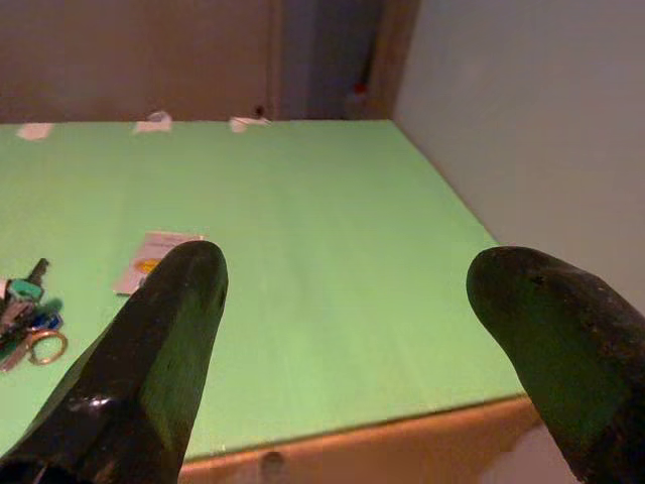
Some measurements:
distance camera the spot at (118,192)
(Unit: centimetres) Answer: 42.6cm
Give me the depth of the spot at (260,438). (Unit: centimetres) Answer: 24.7cm
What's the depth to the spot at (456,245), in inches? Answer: 16.5in
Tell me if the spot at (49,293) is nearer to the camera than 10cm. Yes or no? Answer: no
